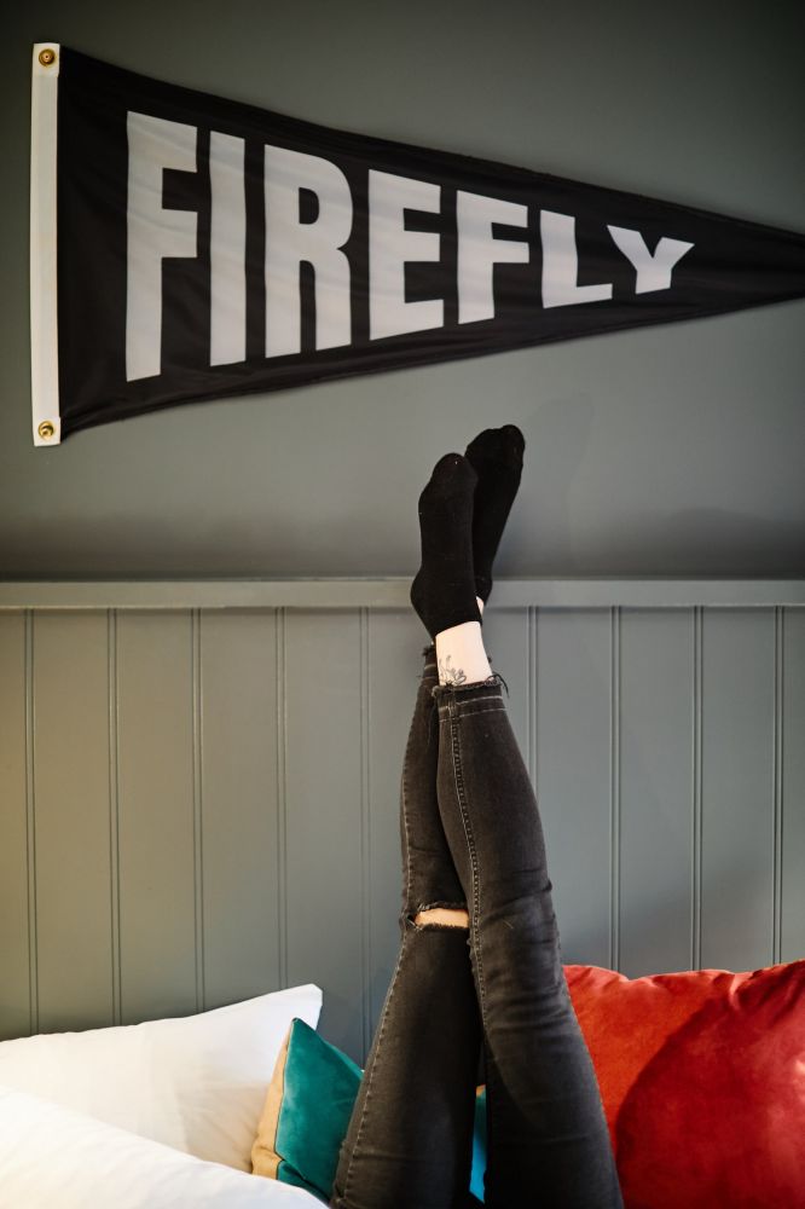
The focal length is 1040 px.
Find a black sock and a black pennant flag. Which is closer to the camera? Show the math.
Black sock: at (447, 548), depth ≈ 127.6 cm
Black pennant flag: at (322, 249), depth ≈ 140.7 cm
Depths: 127.6 < 140.7
Closer to the camera: black sock
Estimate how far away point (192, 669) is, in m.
1.395
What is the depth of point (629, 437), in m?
1.450
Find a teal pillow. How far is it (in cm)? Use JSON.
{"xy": [322, 1116], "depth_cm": 113.7}
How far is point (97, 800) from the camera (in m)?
1.395
